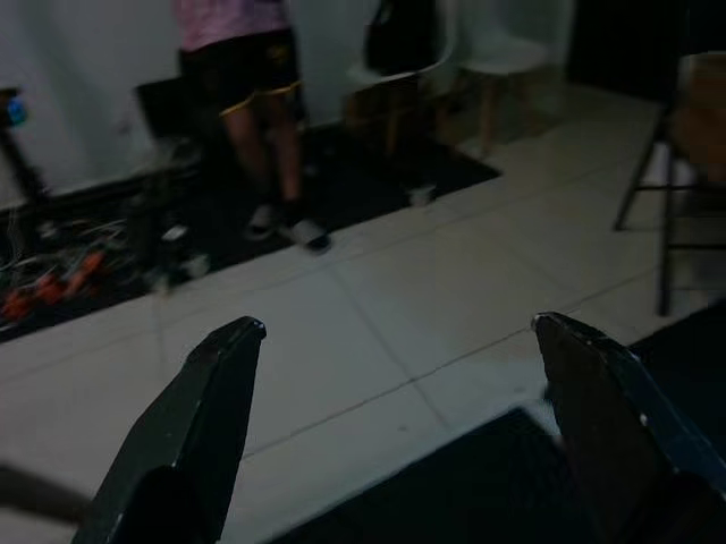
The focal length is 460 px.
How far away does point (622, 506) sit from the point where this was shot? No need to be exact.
75 millimetres
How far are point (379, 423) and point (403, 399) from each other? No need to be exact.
80 millimetres
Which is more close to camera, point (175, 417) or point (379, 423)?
Point (175, 417)
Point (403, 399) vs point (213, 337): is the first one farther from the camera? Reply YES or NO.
YES
